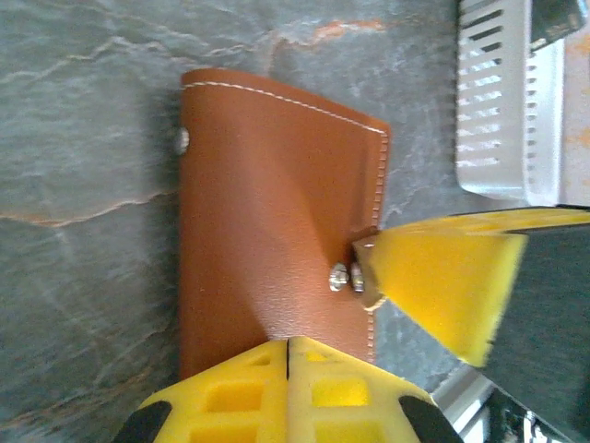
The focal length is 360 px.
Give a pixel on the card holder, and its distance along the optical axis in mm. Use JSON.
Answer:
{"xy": [267, 221], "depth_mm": 92}

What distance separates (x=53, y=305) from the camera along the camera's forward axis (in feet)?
0.25

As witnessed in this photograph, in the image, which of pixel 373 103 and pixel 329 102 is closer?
pixel 329 102

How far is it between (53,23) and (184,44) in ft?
0.10

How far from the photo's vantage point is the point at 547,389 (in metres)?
0.09

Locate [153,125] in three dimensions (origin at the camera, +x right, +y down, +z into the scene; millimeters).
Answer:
(-34, -24, 90)

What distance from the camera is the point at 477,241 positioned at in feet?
0.29

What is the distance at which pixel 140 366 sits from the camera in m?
0.09

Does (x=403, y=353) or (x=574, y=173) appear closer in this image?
(x=403, y=353)

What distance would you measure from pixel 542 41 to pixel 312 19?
0.725 ft

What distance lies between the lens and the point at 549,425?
8.7 cm

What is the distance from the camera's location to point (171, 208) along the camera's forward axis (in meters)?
0.09

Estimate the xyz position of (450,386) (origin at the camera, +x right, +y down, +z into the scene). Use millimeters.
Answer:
(101, 103, 226)

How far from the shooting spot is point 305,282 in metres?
0.10

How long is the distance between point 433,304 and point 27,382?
94 millimetres

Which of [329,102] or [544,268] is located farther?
[329,102]

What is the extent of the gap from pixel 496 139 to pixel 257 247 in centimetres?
18.1

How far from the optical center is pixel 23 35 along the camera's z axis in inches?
2.81
